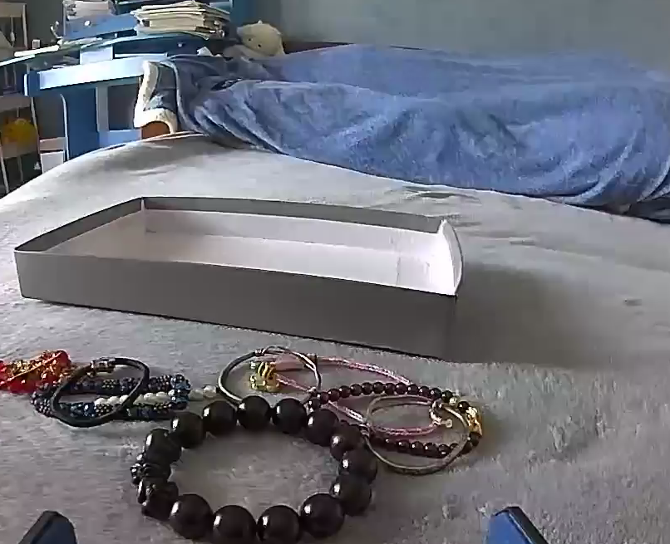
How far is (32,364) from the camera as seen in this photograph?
22.9 cm

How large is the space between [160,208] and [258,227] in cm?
10.3

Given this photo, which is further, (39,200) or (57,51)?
(57,51)

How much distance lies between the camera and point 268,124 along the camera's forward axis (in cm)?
116.2

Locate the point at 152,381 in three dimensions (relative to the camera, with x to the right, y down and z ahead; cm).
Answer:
(-8.4, 4.9, 22.2)

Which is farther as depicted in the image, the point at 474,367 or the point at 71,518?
the point at 474,367

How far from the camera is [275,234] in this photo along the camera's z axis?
1.538 ft

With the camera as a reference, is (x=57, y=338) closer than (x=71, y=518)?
No

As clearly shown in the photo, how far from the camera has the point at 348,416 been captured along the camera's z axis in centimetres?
22.0

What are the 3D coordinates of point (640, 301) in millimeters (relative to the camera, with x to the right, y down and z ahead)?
(290, 13, 424)

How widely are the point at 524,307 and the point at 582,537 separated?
23.3cm

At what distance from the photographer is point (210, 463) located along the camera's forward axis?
7.08 inches

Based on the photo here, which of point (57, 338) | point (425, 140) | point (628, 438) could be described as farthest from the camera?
point (425, 140)

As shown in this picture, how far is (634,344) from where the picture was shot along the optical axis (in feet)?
1.068

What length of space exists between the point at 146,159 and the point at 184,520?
0.868m

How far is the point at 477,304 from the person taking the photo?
0.366m

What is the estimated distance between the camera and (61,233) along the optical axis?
1.198 ft

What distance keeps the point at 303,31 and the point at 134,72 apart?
0.663 metres

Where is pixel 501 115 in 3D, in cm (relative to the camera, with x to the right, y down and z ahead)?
(38.2, -36.9, 109.8)

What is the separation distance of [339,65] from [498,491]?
1.361 meters

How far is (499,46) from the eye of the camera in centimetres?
172.1

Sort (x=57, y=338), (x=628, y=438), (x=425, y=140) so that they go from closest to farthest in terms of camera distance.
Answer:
(x=628, y=438) < (x=57, y=338) < (x=425, y=140)

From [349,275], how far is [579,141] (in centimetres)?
83.8
